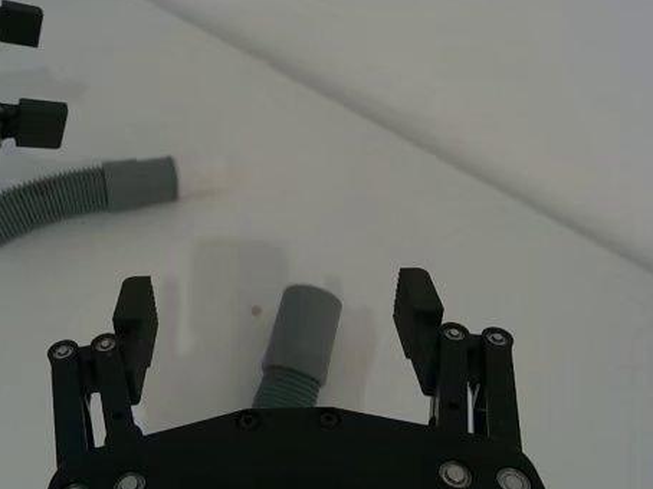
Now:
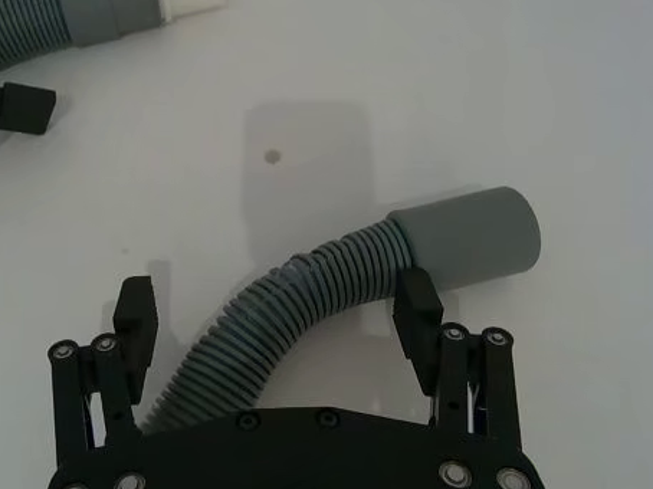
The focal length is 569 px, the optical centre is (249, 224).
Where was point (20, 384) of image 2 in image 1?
hidden
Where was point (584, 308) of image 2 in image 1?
hidden
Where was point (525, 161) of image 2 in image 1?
hidden
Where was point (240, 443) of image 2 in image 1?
on the gripper
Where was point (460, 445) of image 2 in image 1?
on the gripper
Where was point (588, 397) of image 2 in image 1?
out of view
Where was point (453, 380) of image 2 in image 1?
on the gripper
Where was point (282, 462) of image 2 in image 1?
on the gripper
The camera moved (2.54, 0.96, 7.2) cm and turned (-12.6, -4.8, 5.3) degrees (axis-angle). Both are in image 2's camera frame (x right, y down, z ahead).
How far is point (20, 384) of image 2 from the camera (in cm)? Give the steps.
Same point in image 1: hidden, so can't triangulate
Estimated depth ≈ 15.3 cm
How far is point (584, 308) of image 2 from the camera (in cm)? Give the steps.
Same point in image 1: hidden, so can't triangulate
Estimated depth ≈ 14.3 cm
